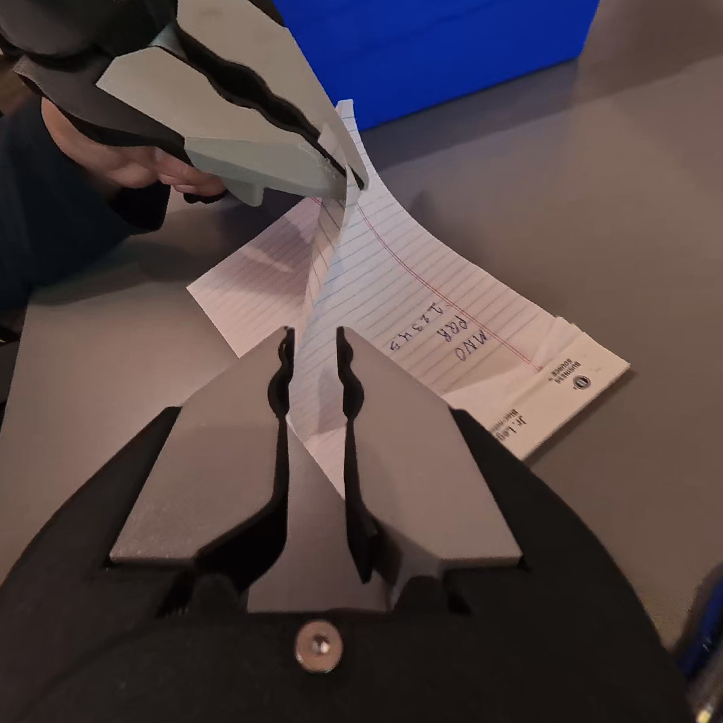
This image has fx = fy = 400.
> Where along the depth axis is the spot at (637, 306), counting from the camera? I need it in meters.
It's about 0.196 m away.
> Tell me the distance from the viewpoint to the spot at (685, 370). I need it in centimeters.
Looks like 17.9 cm.
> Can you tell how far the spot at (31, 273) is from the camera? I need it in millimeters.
That's 286 mm.
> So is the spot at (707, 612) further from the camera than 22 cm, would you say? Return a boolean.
false
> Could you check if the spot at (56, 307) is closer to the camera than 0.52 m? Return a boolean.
true
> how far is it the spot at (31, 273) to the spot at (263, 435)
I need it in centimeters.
They're about 32.0 cm apart.
